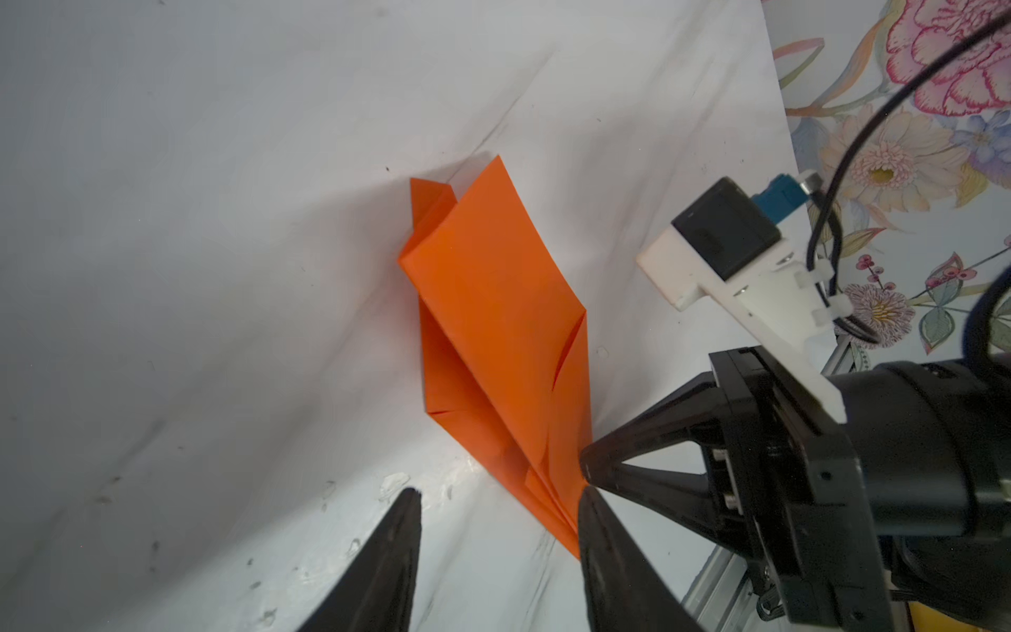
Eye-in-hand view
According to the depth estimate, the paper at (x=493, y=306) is 16.4 cm from the camera.
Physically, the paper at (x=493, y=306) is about 15.7 cm in length.
